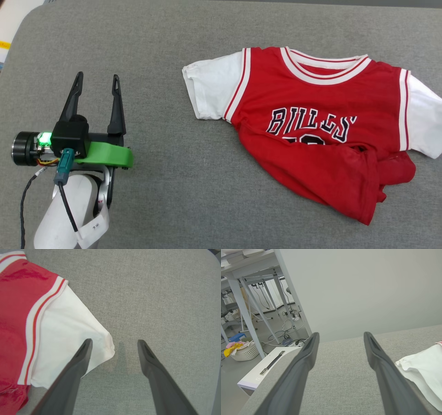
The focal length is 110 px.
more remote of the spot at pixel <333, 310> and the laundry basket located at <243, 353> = The laundry basket located at <243, 353>.
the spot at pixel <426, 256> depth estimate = 39.8 cm.
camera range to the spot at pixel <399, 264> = 43.2 cm.
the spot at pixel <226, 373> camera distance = 110.0 cm.
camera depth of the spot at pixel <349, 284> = 50.6 cm.
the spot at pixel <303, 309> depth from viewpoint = 61.6 cm.
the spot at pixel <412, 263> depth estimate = 42.0 cm.
